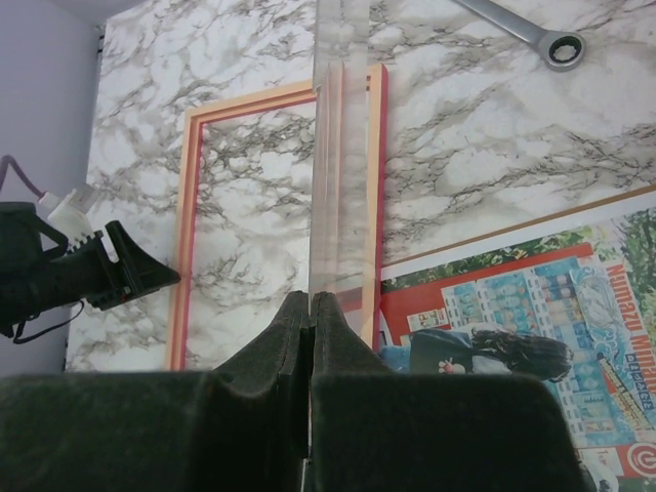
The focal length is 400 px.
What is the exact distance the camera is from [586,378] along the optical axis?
36.6 cm

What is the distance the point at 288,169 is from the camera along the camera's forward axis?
55.5 centimetres

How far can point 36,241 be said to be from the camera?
0.425 meters

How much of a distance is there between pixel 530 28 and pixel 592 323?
0.309m

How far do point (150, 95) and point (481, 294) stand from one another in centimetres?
64.8

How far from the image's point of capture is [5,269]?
403mm

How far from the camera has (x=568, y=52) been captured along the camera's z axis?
406mm

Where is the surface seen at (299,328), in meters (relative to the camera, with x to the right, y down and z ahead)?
(-0.008, 0.021, 0.105)

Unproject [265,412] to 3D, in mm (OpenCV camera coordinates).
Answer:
(-7, 19, 45)

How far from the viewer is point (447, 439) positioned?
1.19 inches

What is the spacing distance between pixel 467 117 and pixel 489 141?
0.039 m

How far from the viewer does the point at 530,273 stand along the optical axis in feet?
1.307

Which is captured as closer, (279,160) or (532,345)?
(532,345)

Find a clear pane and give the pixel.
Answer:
[338, 154]

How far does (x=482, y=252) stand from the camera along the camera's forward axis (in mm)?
422

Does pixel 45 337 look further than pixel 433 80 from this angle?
Yes

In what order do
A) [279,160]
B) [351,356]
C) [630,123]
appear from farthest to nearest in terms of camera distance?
[279,160] → [630,123] → [351,356]

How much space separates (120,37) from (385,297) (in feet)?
2.421
